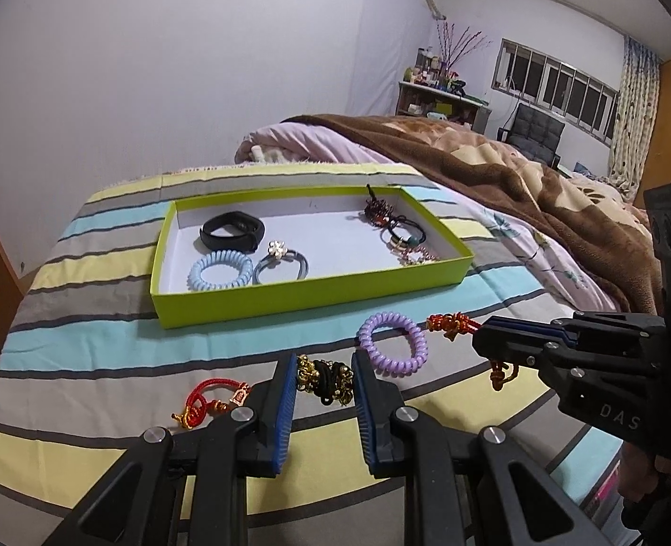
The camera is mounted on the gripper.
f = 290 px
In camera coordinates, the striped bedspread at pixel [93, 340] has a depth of 163mm.
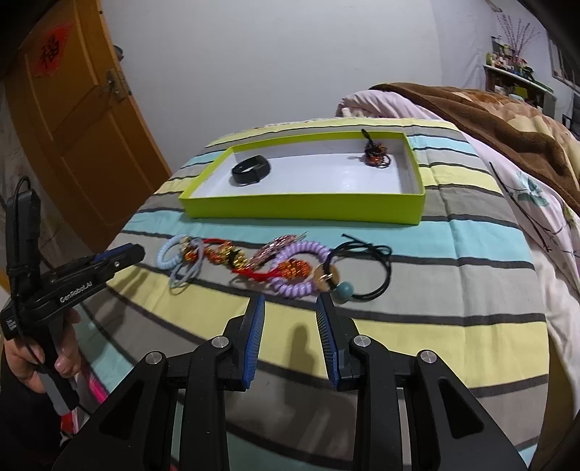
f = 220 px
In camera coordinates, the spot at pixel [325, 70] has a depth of 1030mm.
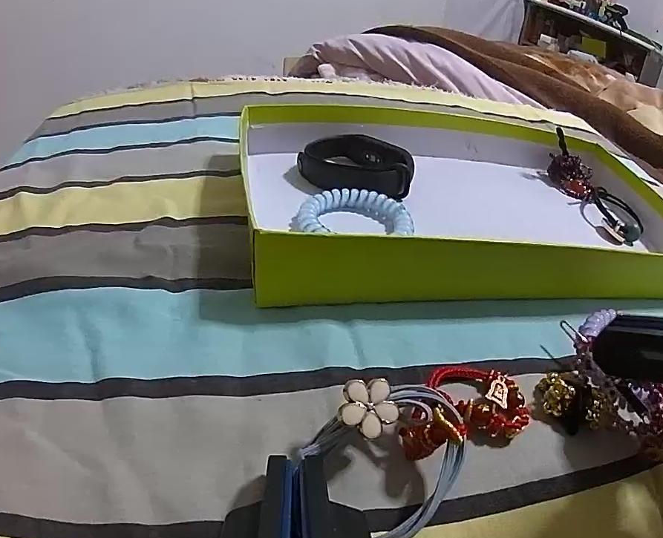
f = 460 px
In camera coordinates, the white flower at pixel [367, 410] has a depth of 128mm.
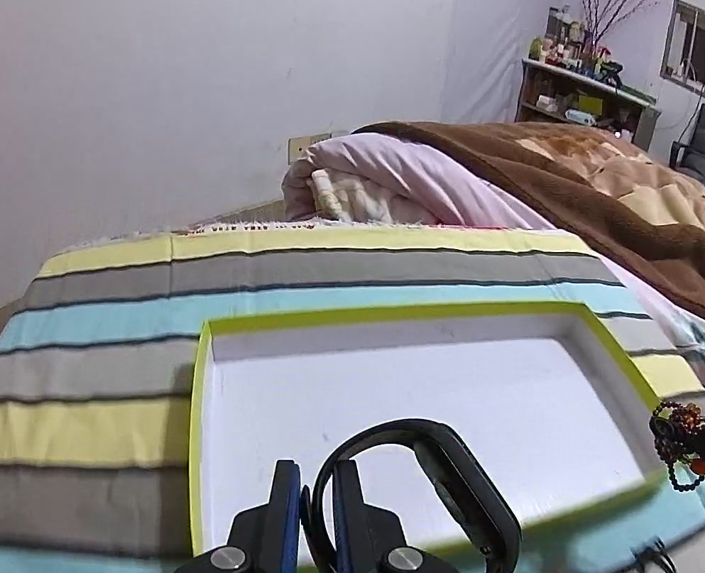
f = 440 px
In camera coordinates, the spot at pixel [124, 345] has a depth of 272mm.
